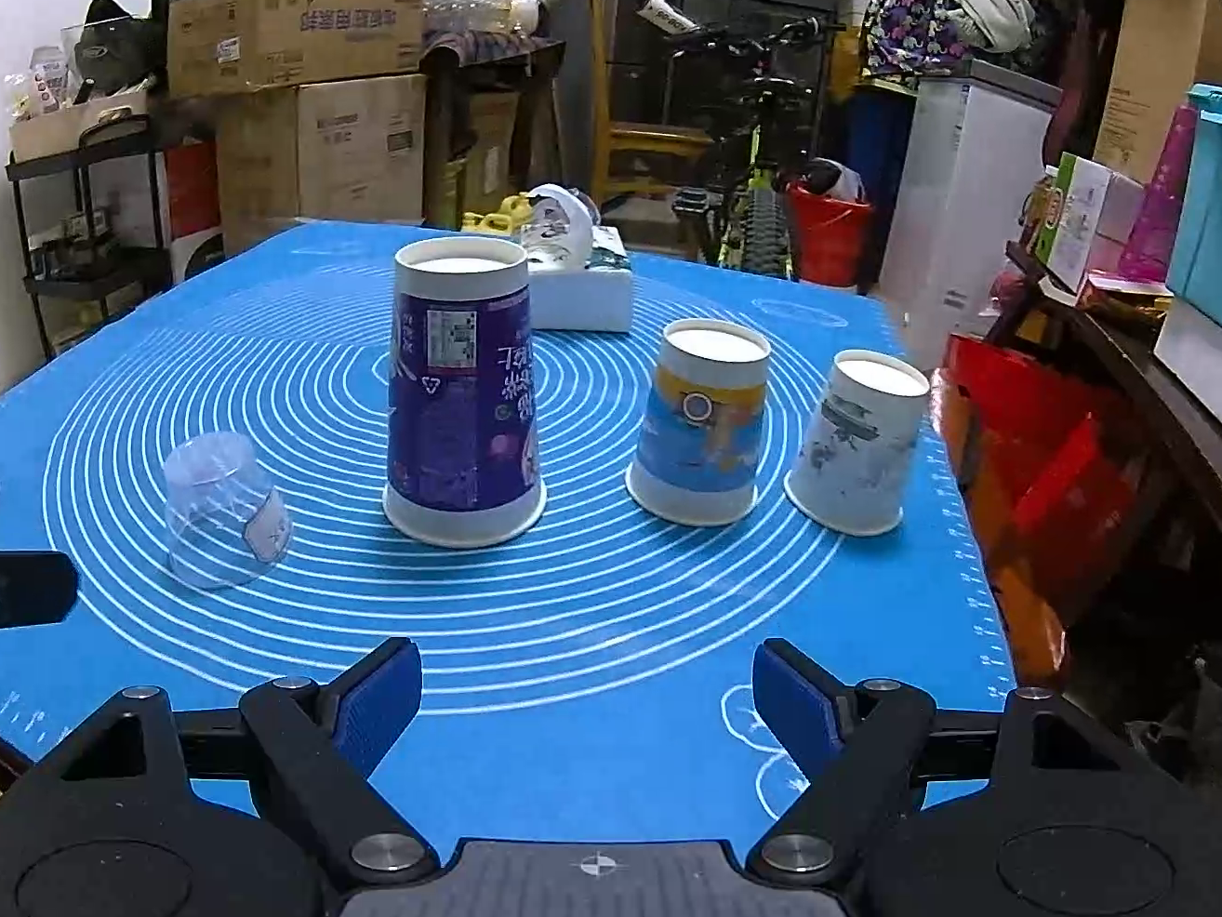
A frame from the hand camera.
The length of the tall purple paper cup at [462, 418] is about 13.8 cm.
Edge to edge, the tall purple paper cup at [462, 418] spans 6.2 cm.
From the viewpoint of this photo, the tall purple paper cup at [462, 418] is 27.9 cm away.
